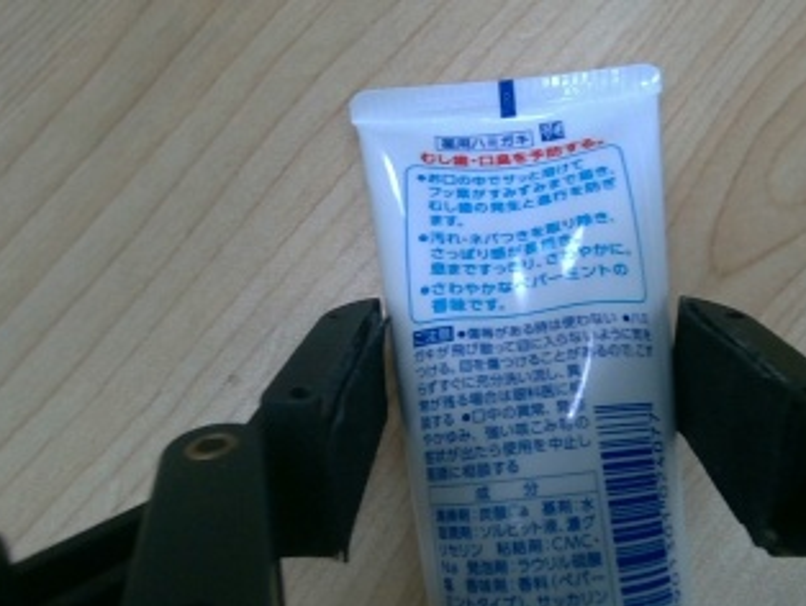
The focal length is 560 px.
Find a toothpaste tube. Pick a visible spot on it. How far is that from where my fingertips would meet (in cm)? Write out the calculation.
Where the fingertips would meet: pixel (517, 345), depth ≈ 11.4 cm
Toothpaste tube: pixel (512, 165), depth ≈ 10.7 cm
Ahead = object depth - fingertip depth = 10.7 - 11.4 = -0.7 cm
Right of the fingertips ≈ -0.2 cm
Down from the fingertips ≈ -3.5 cm
Distance = √(ahead² + right² + down²) = √((-0.7)² + (-0.2)² + (-3.5)²) = 3.6 cm
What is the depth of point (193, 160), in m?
0.117
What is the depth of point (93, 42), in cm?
11.9
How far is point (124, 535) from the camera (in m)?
0.062
